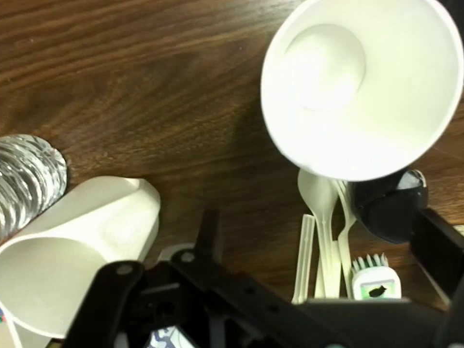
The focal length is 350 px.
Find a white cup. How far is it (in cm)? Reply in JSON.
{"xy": [363, 89], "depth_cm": 25.6}
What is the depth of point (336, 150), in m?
0.195
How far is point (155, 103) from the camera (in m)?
0.276
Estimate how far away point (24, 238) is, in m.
0.208
